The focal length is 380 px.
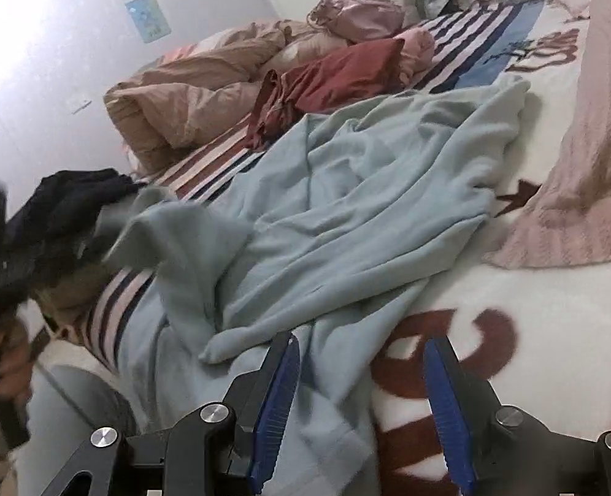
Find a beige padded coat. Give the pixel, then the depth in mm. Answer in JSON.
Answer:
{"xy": [192, 91], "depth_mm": 940}

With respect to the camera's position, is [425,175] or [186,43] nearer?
[425,175]

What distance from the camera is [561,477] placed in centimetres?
5.4

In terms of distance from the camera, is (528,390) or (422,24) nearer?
(528,390)

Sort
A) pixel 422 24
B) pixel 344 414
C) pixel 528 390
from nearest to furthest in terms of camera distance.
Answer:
pixel 528 390 → pixel 344 414 → pixel 422 24

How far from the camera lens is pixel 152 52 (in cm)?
247.3

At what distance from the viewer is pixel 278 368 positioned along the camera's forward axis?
0.340 ft

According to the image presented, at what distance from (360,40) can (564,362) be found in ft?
3.996

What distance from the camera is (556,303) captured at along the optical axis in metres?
0.149

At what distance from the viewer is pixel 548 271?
0.166 m

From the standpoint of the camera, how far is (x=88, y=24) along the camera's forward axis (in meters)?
2.052

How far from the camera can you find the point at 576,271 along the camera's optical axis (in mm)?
154

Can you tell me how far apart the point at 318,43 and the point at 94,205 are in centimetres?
95.2

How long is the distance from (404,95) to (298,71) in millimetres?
266

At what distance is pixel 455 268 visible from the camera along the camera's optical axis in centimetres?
20.9

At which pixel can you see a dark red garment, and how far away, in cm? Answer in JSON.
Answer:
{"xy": [340, 78], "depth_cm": 58.4}

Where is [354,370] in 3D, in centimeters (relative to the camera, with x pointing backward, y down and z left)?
(-18.0, 6.1, -2.4)

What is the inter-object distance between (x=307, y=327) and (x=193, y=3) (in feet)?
11.234

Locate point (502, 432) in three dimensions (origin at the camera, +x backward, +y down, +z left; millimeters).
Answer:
(-64, 39, -40)
